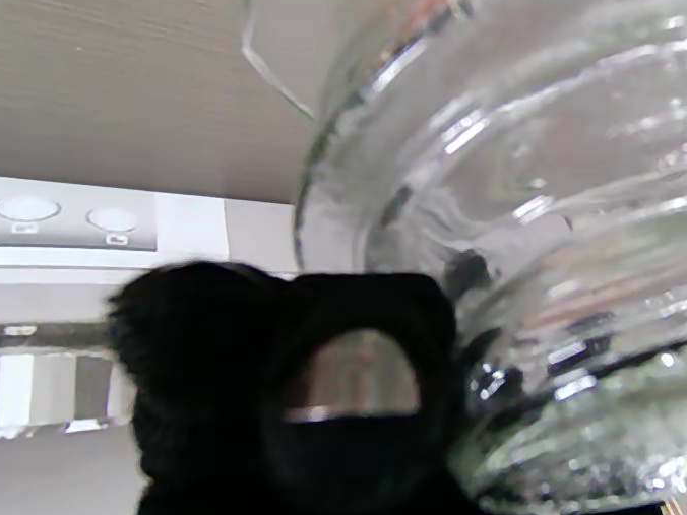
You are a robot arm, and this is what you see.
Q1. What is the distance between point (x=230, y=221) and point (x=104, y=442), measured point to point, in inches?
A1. About 6.2 inches

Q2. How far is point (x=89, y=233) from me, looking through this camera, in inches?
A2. About 14.3 inches

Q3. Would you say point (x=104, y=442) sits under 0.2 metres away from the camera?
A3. No

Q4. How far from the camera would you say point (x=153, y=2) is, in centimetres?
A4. About 24.0 centimetres

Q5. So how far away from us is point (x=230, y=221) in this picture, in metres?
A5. About 0.409 metres

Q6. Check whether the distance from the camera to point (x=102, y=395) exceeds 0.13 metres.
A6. Yes

